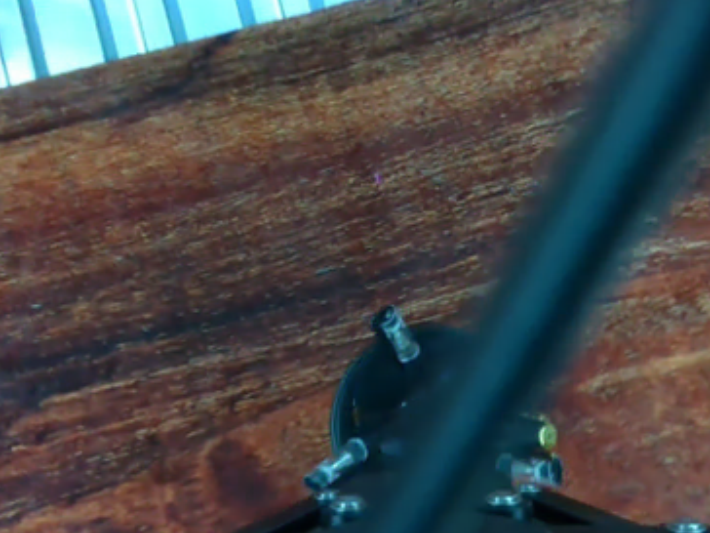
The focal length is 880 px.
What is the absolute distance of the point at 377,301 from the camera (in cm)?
49.8

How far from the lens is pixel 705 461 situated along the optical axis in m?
0.48

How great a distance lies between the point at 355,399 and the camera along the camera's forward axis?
0.41m

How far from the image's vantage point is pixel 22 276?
51.2 centimetres

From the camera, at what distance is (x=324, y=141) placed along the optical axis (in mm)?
503

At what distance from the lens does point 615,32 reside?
1.617 ft

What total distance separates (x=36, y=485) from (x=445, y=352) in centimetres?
25.5

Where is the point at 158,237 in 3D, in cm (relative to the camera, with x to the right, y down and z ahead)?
(-11.0, -1.6, 50.7)

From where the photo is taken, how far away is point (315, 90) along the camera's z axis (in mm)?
504

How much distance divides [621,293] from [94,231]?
299 mm

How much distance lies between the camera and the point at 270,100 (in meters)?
0.51

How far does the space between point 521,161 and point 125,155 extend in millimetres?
224

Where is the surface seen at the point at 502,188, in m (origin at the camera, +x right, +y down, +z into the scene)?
(0.084, -0.045, 0.496)

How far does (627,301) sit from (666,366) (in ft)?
0.14

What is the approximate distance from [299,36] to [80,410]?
243 millimetres

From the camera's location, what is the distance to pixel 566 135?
0.49 m

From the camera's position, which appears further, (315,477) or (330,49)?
(330,49)

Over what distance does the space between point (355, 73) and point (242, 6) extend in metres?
0.08

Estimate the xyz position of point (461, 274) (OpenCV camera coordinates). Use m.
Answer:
(0.060, 0.004, 0.495)

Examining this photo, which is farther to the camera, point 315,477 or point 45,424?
point 45,424

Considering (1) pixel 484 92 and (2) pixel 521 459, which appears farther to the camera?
(1) pixel 484 92
